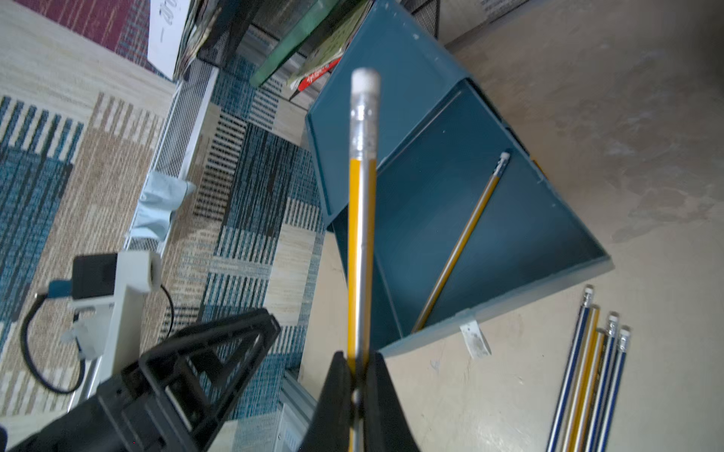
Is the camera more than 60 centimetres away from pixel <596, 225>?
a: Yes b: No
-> b
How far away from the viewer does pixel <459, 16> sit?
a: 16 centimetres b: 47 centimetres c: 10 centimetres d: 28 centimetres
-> b
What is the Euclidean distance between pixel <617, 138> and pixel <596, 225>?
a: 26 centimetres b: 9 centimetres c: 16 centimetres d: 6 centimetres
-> b
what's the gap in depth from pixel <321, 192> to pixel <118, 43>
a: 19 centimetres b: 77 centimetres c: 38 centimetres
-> a
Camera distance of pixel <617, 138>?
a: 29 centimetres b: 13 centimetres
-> a
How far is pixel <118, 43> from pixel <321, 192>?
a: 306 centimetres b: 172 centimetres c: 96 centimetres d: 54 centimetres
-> d
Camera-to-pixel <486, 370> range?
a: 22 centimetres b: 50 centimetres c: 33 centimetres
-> c
